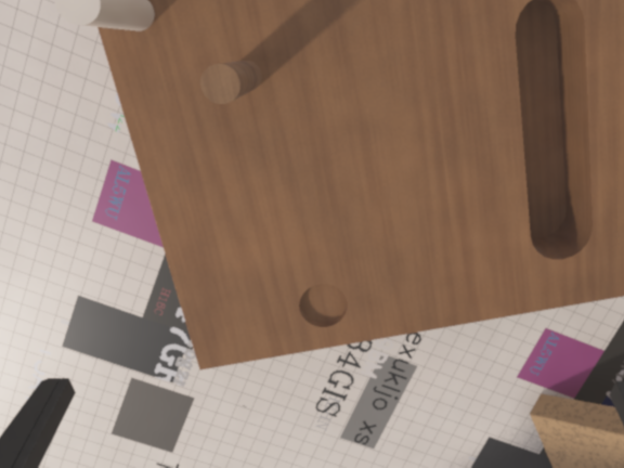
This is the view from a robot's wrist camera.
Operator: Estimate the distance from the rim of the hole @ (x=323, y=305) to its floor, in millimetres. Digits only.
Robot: 4
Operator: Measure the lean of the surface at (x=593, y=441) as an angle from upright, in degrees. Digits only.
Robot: 45
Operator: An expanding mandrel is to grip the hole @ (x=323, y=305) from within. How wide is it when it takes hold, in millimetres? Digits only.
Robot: 22
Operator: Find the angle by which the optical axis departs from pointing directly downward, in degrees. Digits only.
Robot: 20
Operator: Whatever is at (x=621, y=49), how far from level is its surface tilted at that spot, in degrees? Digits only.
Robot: 0
